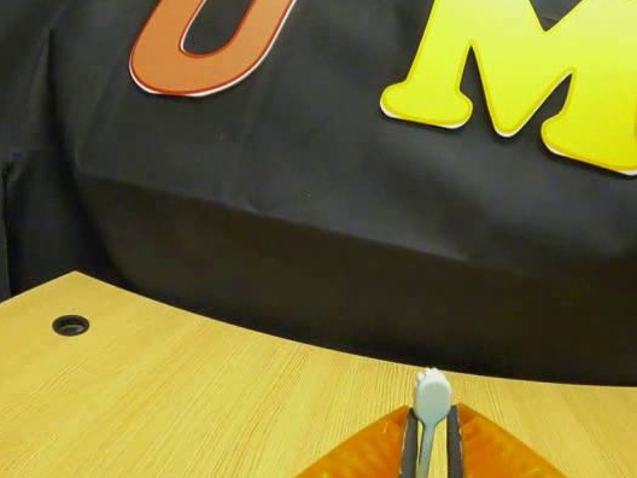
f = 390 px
[request] Quick one: depth of the pale toothbrush at pixel (431, 401)?
[reply] The pale toothbrush at pixel (431, 401) sits about 123 mm away.
[request] Depth to the spot at pixel (360, 394), please.
[reply] Looks like 356 mm.
[request] For this image, determine the depth of the spot at pixel (339, 284).
[reply] Its depth is about 437 mm.
[request] Need depth of the spot at pixel (255, 164) from the camera.
[reply] 439 mm from the camera.
[request] Could you estimate how far the spot at pixel (440, 56) is from the camera?
[reply] The camera is 376 mm from the spot at pixel (440, 56).
[request] Could you figure out which of the spot at pixel (542, 83) and the spot at pixel (275, 51) is farther away?
[reply] The spot at pixel (275, 51) is the farther one.
[request] Does the spot at pixel (439, 121) fall at a range of less than 220 mm from the camera? Return a boolean.
[reply] False
[request] Measure how far the pale toothbrush at pixel (431, 401) and the spot at pixel (542, 83) are from each other.
[reply] About 405 mm.
